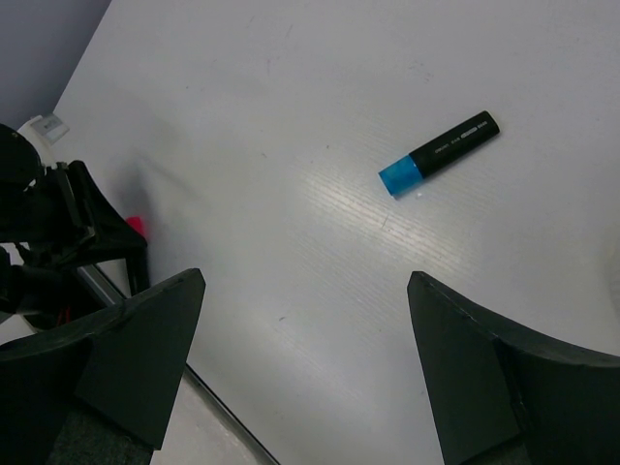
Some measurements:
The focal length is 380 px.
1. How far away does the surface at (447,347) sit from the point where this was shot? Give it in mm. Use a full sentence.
The distance between the camera and the surface at (447,347) comes out to 104 millimeters.
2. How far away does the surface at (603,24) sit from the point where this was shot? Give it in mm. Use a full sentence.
The distance between the camera and the surface at (603,24) comes out to 302 millimeters.
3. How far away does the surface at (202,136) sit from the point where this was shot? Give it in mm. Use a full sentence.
The distance between the camera and the surface at (202,136) comes out to 466 millimeters.
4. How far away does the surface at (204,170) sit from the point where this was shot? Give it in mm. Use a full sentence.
The distance between the camera and the surface at (204,170) comes out to 454 millimeters.
